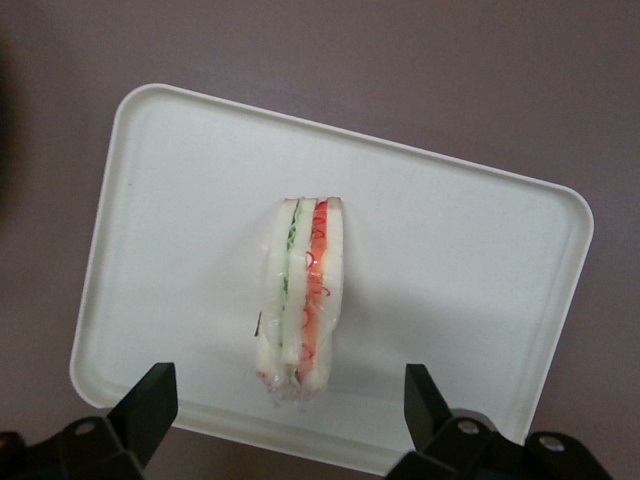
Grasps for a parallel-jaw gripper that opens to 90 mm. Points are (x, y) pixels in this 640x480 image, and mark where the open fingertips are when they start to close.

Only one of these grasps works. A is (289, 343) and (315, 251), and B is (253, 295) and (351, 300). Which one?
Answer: B

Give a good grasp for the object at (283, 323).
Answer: [[250, 289], [354, 304]]

